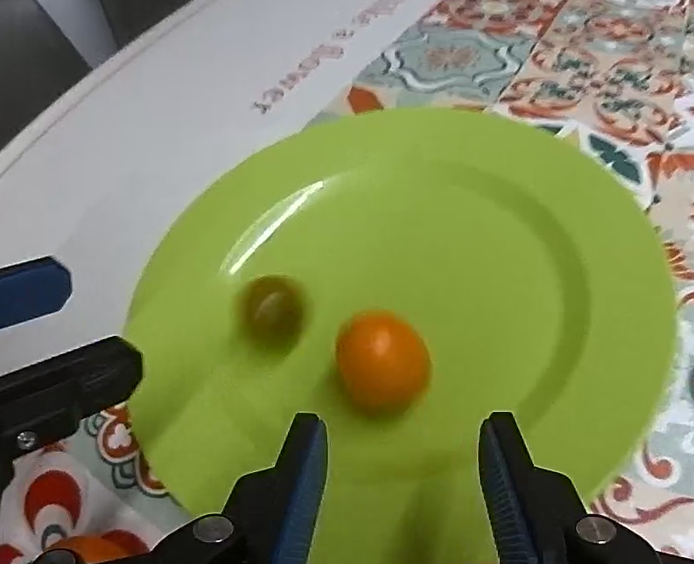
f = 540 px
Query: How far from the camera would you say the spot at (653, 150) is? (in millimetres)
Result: 241 millimetres.
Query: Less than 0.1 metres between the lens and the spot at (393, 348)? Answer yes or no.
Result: No.
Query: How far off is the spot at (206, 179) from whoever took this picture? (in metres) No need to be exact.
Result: 0.30 metres.
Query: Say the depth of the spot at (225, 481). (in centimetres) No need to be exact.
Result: 17 centimetres.
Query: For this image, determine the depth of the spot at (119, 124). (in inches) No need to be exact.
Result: 15 inches.
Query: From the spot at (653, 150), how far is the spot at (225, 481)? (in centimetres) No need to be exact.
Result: 25 centimetres.
